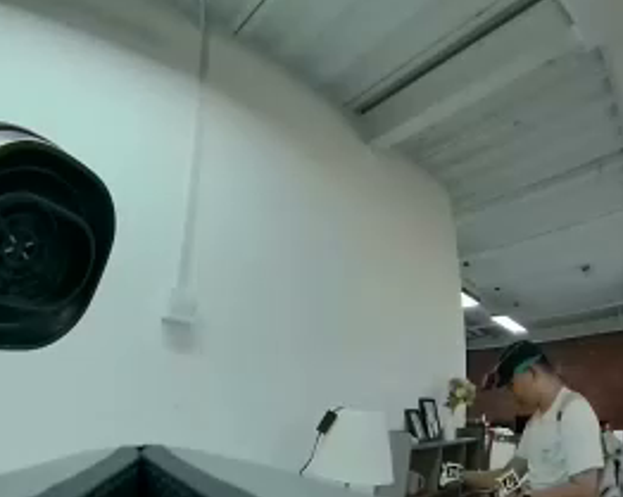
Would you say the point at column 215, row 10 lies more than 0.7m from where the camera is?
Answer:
Yes
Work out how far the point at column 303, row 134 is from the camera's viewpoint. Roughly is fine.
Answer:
Around 1.6m
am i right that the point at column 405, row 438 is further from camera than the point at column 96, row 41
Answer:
Yes
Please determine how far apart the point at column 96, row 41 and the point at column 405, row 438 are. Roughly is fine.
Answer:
Around 1.9m
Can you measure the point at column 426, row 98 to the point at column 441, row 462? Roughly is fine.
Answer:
Around 1.7m
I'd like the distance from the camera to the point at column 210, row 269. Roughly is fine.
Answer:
Around 1.0m
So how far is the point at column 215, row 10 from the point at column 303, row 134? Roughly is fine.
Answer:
Around 0.6m
